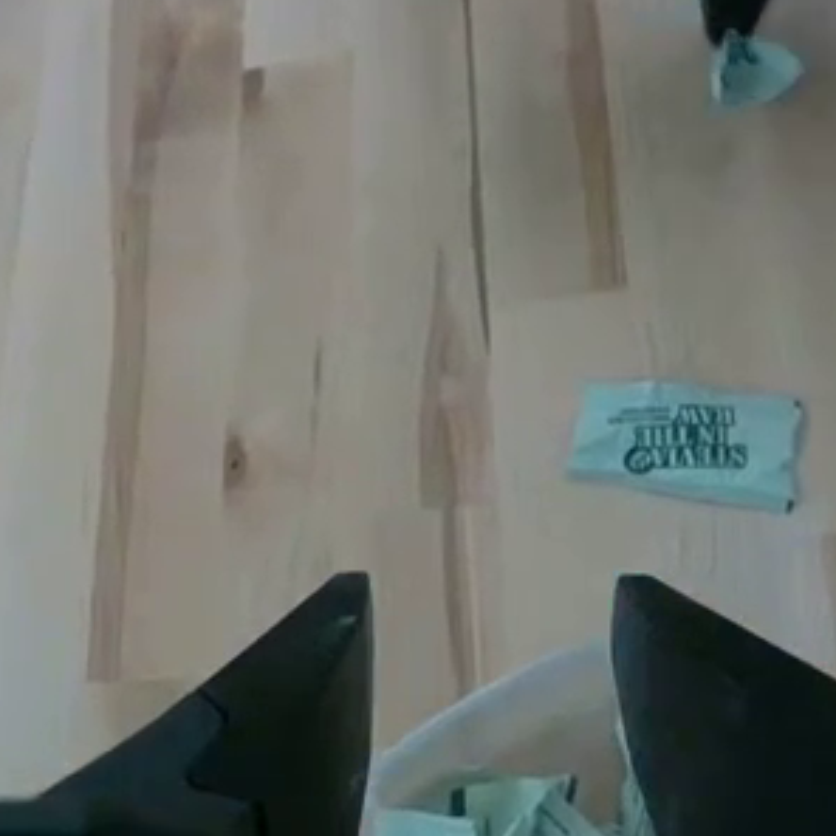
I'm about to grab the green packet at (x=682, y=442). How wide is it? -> The breadth of the green packet at (x=682, y=442) is about 0.031 m.
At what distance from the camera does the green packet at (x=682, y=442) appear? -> Along the camera's viewing axis, the green packet at (x=682, y=442) is 0.256 m out.
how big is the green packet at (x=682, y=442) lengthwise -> From one end to the other, the green packet at (x=682, y=442) is roughly 0.060 m.
